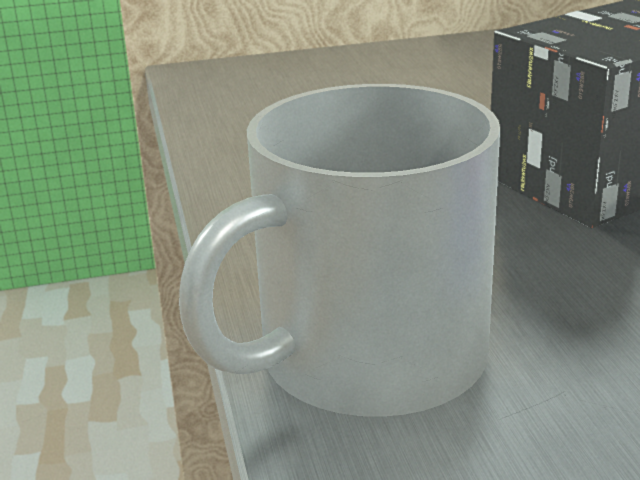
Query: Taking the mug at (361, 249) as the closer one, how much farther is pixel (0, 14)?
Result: Estimated 1294 millimeters.
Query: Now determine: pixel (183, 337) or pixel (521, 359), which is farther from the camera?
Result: Pixel (183, 337) sits farther back.
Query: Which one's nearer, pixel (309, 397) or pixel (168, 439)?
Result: The closer one is pixel (309, 397).
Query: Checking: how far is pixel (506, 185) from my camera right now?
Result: 469 millimeters from the camera.
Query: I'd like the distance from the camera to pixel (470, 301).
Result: Estimated at 314 millimeters.
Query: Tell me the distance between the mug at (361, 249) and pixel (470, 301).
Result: roughly 46 millimeters
